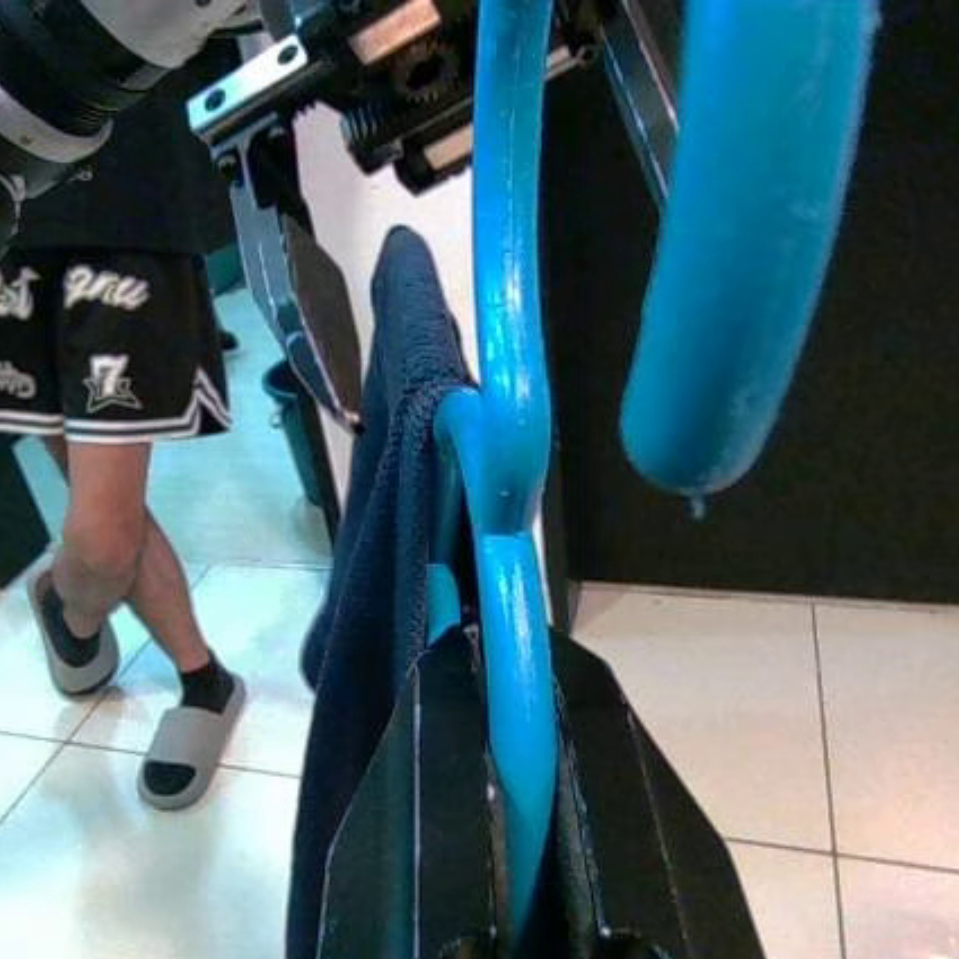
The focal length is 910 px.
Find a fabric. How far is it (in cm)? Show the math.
Location: (91, 348)
Opposite edges: (91, 251), (91, 441)
Size in pixels = 441 - 251 = 190 px
Physical size: about 19.7 cm
Depth = focal length * physical size / size in pixels = 910 * 19.7 / 190 = 94.4 cm
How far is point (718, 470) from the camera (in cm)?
6.8
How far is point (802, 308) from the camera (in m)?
0.062
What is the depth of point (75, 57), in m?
0.269
